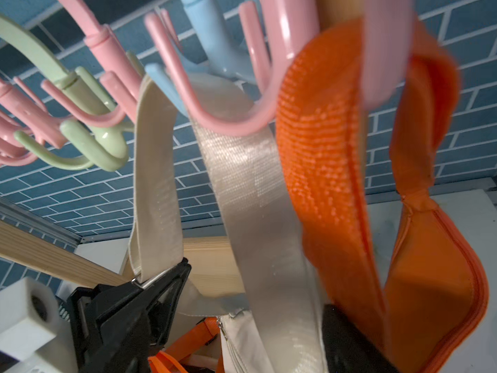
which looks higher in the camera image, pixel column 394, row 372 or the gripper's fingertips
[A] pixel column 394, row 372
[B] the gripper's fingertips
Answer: [B]
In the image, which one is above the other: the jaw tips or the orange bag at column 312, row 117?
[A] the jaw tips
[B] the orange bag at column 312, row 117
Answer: [B]
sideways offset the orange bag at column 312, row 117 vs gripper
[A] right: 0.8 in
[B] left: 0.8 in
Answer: [A]
